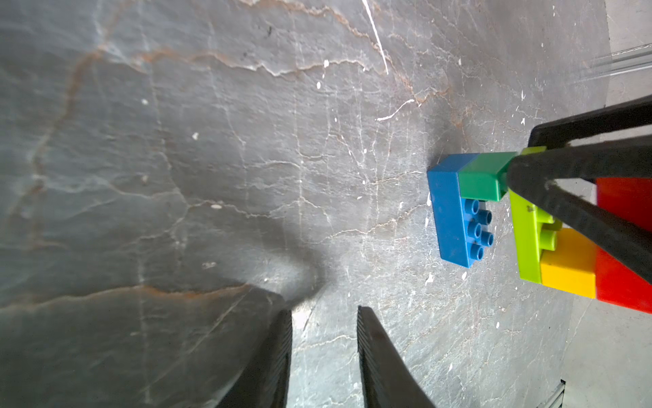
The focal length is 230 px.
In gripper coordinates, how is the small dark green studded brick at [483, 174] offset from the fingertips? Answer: Right: 8.4 centimeters; up: 4.3 centimeters; forward: 5.0 centimeters
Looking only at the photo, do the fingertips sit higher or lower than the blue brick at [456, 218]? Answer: Lower
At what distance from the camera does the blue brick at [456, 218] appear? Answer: ~14.2 centimeters
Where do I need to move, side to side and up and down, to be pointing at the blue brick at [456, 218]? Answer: Right: 8.2 centimeters; up: 1.2 centimeters
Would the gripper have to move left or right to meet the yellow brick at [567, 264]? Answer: Right
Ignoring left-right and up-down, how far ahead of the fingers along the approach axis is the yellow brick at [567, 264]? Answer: ~2.5 centimeters
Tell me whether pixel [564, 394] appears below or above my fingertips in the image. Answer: Below
